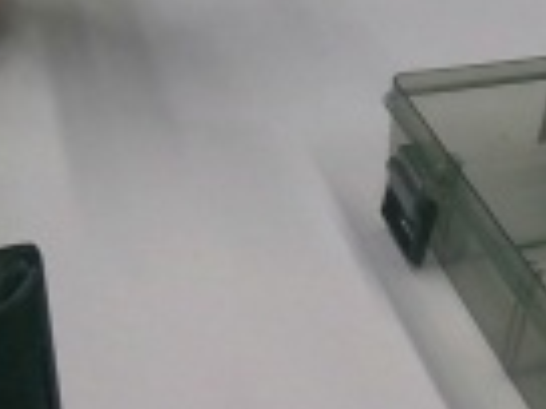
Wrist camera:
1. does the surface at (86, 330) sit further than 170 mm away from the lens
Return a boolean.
True
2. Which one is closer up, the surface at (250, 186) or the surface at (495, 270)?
The surface at (495, 270) is nearer.
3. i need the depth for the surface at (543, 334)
Close to 208 mm.
